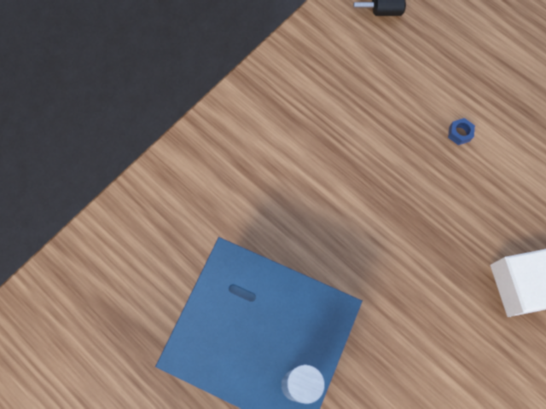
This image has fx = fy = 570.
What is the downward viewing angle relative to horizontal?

72°

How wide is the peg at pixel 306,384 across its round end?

1.5 centimeters

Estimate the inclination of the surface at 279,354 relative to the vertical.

90°

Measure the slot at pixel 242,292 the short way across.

0.5 centimeters

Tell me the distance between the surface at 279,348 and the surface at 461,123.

22.5 centimeters

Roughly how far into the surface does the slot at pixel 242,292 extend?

0.3 centimeters

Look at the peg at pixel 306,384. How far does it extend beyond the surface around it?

5.5 centimeters

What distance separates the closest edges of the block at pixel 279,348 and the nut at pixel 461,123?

15.4 centimeters

